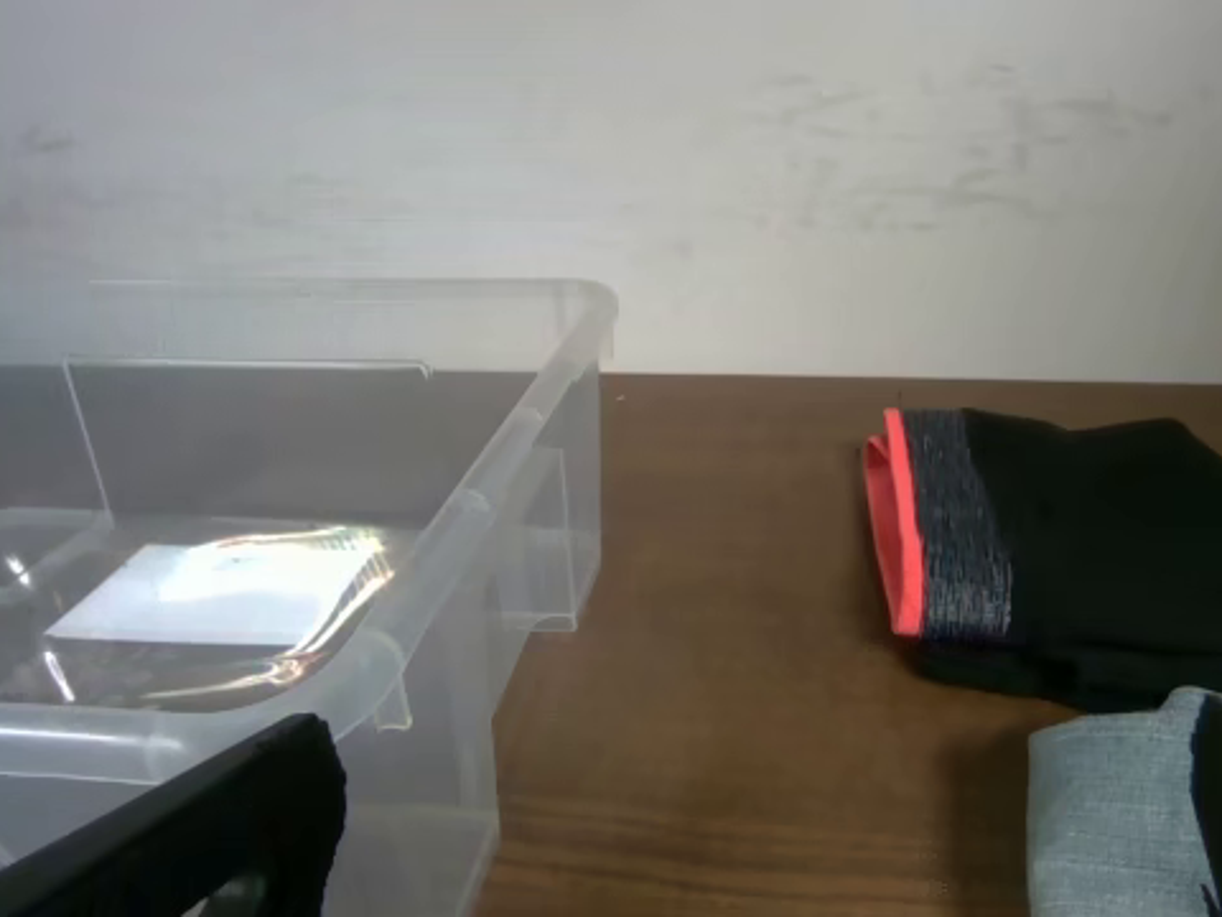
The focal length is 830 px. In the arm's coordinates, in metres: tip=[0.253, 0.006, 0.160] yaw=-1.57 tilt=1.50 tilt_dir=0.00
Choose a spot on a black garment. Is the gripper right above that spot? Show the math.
Black garment: pixel (1174, 594)
Going straight down, the gripper lands: below the picture
Gap right in the picture: about 0.187 m
Gap up in the picture: about 0.217 m
Picture right, in the arm's axes = (cos(yaw), sin(yaw)) = (cos(-1.57), sin(-1.57)) = (0.001, -1.000)
Picture up, in the arm's axes = (-sin(yaw), cos(yaw)) = (1.000, 0.001)
Move = gap right * picture right + gap up * picture up = 0.187 * (0.001, -1.000) + 0.217 * (1.000, 0.001) = (0.217, -0.187) m
Target = tip + move = (0.253, 0.006) + (0.217, -0.187) = (0.470, -0.181) m
Length of the move = sqrt(0.217^2 + (-0.187)^2) = 0.286 m
Lined up (within 0.02 m)? 0.286 >= 0.02, so no
